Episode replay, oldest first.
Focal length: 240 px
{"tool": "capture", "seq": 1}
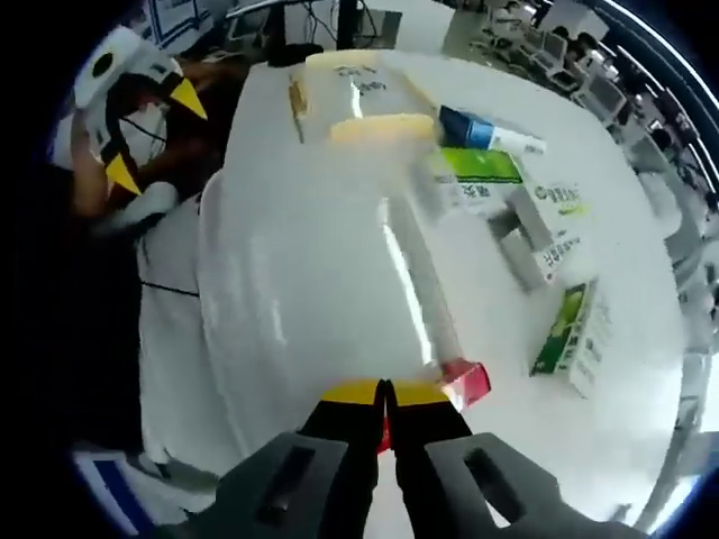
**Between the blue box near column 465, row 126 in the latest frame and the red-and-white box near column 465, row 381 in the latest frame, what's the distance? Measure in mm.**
240 mm.

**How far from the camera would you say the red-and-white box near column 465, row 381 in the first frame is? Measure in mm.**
133 mm.

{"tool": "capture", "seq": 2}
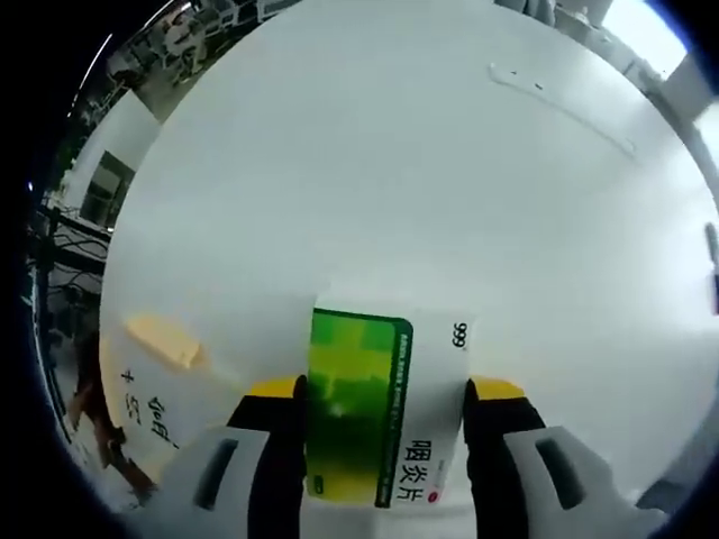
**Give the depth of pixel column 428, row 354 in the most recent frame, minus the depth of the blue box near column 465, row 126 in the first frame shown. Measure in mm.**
-107 mm.

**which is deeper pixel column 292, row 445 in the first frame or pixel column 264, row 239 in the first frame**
Pixel column 264, row 239 in the first frame.

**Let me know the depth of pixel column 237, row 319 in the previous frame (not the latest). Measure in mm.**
163 mm.

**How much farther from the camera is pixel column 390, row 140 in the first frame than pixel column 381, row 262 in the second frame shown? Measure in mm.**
90 mm.

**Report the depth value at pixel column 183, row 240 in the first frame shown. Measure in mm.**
270 mm.

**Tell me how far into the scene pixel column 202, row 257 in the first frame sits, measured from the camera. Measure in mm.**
169 mm.

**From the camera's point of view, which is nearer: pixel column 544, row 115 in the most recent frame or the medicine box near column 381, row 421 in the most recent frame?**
The medicine box near column 381, row 421 in the most recent frame.

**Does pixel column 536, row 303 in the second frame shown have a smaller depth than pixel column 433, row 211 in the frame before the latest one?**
Yes.

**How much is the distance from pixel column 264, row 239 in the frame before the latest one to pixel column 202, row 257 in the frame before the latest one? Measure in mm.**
64 mm.

